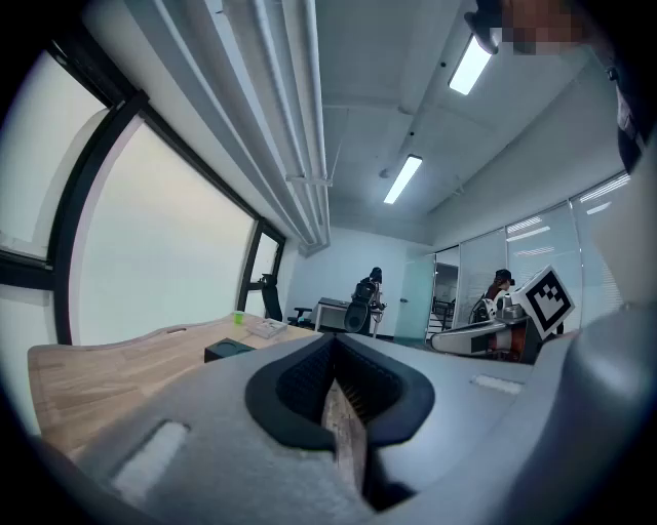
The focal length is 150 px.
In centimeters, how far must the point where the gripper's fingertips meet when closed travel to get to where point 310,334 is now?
115.0

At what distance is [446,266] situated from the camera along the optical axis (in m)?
3.87

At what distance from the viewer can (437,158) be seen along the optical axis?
203.1 cm

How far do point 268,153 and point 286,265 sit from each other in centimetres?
197.3

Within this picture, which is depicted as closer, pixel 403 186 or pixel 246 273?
pixel 246 273

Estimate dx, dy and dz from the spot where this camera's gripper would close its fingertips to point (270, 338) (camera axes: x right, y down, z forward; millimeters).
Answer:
(-383, 443, 769)

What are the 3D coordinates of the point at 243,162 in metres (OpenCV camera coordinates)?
(-0.616, -0.701, 0.915)

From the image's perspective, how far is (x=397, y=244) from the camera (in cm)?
380.9

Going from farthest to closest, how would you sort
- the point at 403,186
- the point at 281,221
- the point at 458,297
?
the point at 458,297
the point at 403,186
the point at 281,221

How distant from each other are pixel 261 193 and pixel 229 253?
0.74 meters

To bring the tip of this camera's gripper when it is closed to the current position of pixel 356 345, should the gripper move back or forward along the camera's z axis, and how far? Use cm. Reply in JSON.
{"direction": "back", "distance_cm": 1.9}

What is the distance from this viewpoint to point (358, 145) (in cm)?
220.5

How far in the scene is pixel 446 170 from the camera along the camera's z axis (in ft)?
7.30

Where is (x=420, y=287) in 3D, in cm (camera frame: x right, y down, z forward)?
(227.8, 69.4, 356.1)

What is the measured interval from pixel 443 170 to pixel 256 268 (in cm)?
360.0

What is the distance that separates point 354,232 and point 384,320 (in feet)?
7.57

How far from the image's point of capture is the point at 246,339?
771 mm

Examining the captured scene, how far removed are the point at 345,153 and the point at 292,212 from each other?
1.51m

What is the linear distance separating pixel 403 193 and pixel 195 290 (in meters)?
4.02

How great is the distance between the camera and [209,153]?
0.73 meters

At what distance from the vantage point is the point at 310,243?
3840 millimetres

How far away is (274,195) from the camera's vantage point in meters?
1.53

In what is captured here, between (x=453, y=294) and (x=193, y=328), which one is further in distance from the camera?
(x=453, y=294)

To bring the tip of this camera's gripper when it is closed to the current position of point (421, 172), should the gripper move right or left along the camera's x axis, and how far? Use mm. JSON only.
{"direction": "right", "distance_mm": 1734}

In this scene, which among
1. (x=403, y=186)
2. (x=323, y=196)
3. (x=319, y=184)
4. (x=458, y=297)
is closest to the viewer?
(x=319, y=184)

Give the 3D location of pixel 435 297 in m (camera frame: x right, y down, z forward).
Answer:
(2.900, 1.037, 3.716)

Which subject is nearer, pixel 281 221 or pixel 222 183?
pixel 222 183
